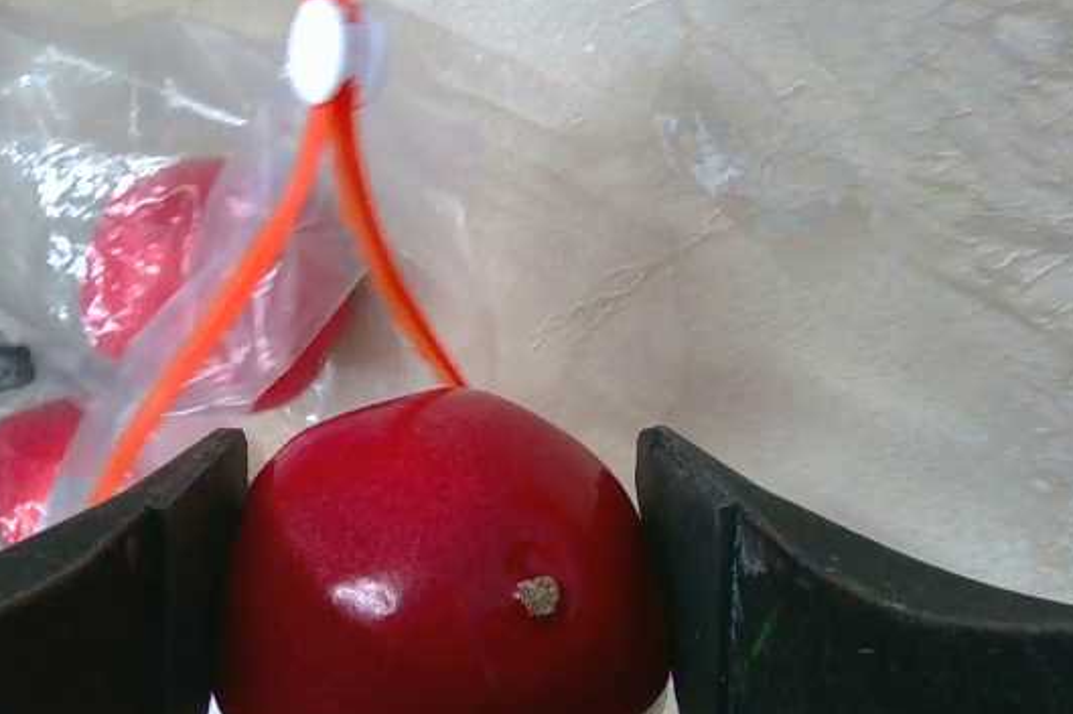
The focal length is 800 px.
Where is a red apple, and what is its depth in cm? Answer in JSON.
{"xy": [443, 652], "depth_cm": 10.2}
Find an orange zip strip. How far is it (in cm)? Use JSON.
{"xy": [335, 122], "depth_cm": 13.4}
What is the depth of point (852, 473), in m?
0.19
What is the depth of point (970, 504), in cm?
17.6
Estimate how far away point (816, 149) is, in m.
0.18
